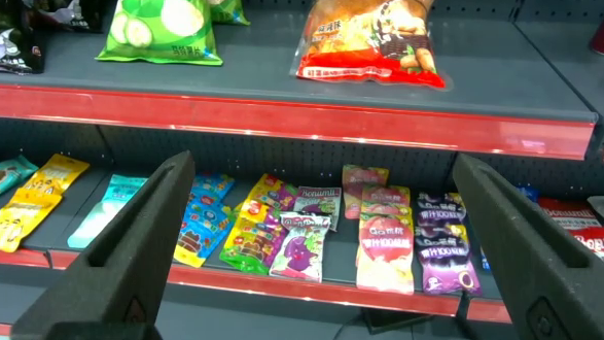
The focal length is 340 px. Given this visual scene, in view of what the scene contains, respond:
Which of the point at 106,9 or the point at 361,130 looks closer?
the point at 361,130

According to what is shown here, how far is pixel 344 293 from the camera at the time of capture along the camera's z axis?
0.641 m

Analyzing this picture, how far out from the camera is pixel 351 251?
697mm

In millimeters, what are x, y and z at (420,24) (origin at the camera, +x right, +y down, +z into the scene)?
(136, -166, 388)

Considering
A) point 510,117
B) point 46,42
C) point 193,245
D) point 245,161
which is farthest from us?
point 245,161

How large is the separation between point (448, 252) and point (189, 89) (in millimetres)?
579

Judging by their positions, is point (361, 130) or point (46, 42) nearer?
point (361, 130)

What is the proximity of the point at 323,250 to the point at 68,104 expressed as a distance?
499 millimetres

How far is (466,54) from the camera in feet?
1.555

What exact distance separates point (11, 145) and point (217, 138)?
61.3 centimetres

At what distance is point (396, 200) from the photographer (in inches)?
30.19

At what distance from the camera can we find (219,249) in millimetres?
692

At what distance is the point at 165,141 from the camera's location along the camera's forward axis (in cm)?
85.4

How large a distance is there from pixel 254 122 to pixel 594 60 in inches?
18.39

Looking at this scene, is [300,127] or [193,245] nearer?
[300,127]

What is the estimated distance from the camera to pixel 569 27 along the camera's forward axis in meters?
0.544

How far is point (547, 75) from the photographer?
0.428 meters

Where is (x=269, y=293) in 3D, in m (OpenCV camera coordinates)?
(-0.063, 0.243, 0.656)

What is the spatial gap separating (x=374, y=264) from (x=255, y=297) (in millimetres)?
474

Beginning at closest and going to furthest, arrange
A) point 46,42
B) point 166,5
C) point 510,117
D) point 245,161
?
point 510,117 < point 166,5 < point 46,42 < point 245,161

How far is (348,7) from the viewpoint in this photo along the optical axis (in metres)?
0.407

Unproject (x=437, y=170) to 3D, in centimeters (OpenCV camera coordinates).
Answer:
(32.4, 0.2, 79.5)

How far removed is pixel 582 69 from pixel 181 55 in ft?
1.703
